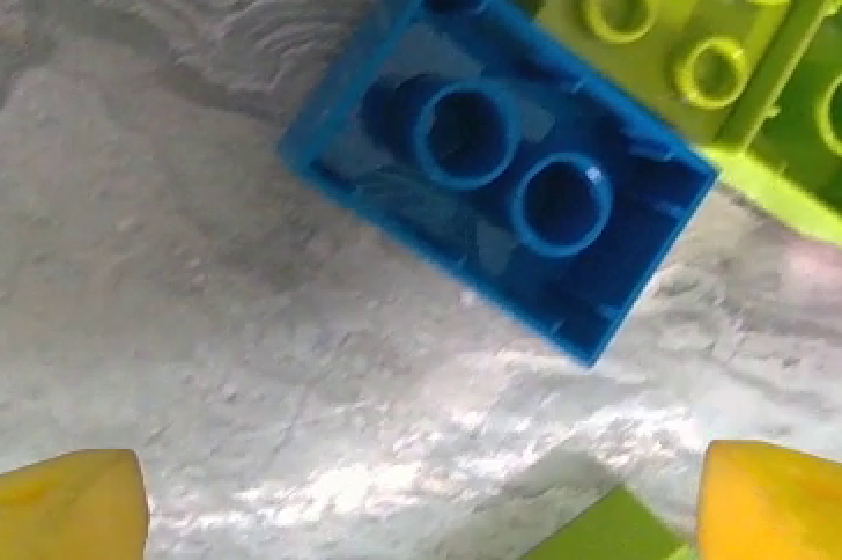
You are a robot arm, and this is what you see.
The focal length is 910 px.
Based on the wrist camera, what up or down move of the end effector aligns it with the blue lego?
Up 0.024 m.
Estimate the left/right move needed to align the gripper with the blue lego.
Right 0.005 m.
